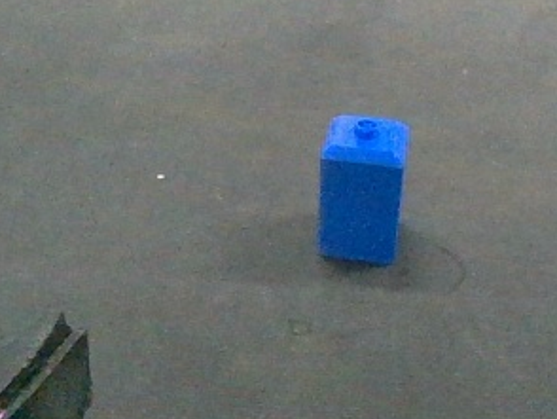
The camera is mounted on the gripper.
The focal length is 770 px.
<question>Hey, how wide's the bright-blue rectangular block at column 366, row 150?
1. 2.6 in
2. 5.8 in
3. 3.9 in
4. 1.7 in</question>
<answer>4.</answer>
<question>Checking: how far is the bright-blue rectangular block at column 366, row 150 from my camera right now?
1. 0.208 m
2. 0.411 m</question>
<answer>2.</answer>
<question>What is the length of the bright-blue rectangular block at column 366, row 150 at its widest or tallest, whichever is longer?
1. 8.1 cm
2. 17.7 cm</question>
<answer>1.</answer>
